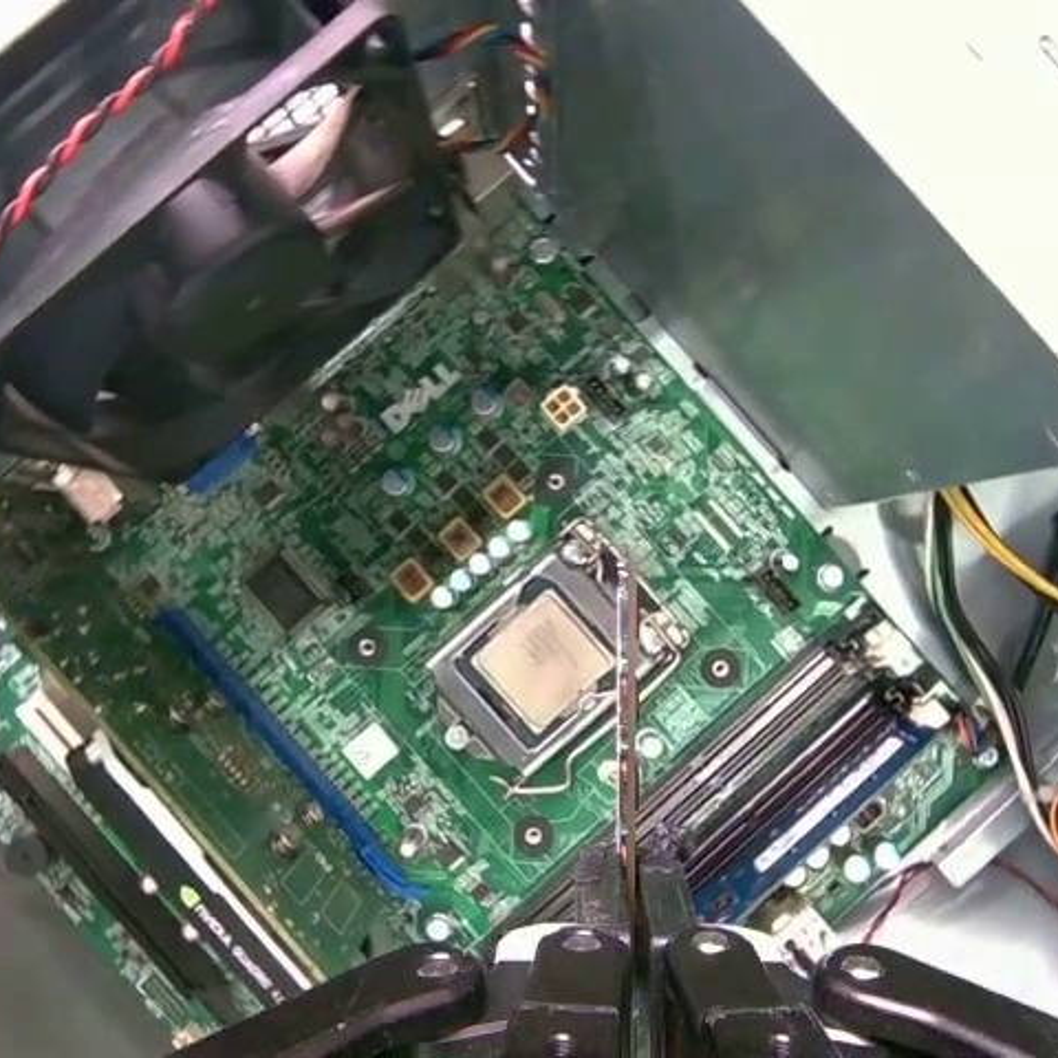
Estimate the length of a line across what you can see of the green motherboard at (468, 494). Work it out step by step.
Real size ≈ 17.9 cm
Opposite edges: (135, 773), (648, 345)
Size in pixels = √((648 − 135)² + (773 − 345)²) = 668 px
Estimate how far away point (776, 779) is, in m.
0.256
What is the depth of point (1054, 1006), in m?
0.281
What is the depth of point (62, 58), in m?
0.114
